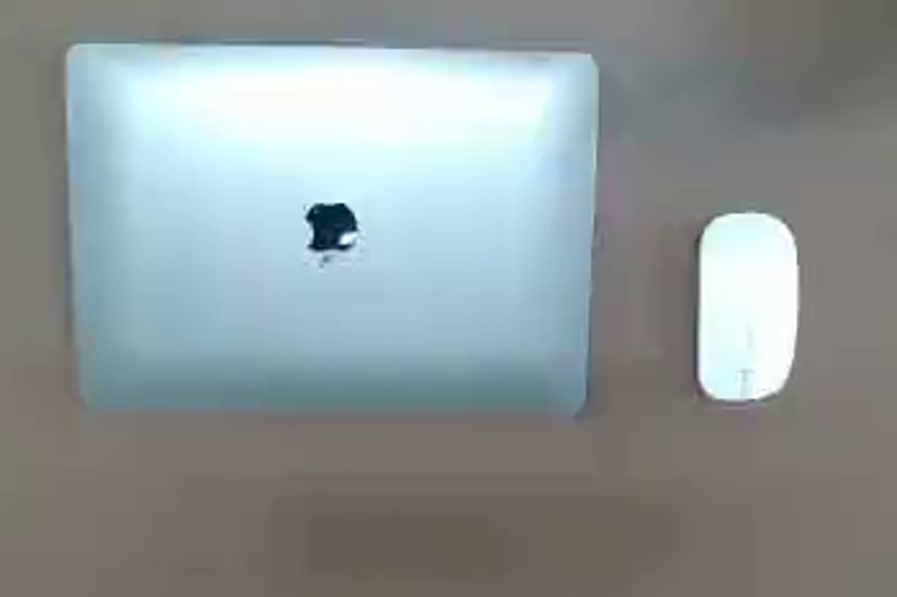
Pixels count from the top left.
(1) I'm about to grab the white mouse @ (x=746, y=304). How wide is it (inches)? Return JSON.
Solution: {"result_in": 2.4}
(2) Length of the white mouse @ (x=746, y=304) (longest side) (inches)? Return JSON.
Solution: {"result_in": 4.5}
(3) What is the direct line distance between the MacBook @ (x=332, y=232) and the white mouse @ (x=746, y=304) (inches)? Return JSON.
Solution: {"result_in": 9.8}
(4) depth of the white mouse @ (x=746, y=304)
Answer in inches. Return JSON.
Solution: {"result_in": 23.2}
